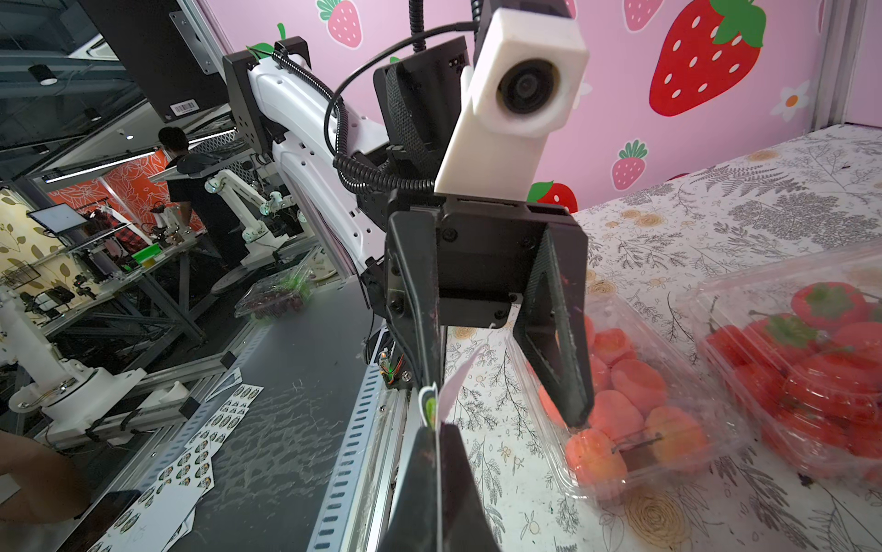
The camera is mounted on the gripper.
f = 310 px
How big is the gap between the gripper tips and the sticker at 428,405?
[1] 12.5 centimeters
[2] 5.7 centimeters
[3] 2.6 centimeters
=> 3
